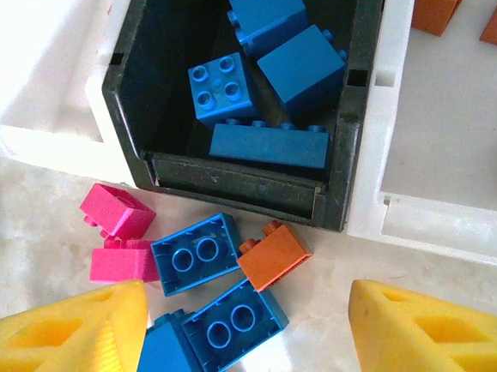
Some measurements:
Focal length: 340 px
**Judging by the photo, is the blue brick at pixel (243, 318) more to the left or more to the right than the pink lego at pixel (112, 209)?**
Right

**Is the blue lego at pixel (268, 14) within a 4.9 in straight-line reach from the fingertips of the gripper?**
No

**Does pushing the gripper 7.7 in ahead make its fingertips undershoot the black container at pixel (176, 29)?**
No

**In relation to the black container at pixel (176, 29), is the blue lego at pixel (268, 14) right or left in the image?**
Right

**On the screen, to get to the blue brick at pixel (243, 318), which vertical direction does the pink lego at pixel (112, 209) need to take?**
Down

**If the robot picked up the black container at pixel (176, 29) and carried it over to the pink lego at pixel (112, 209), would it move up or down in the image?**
Down

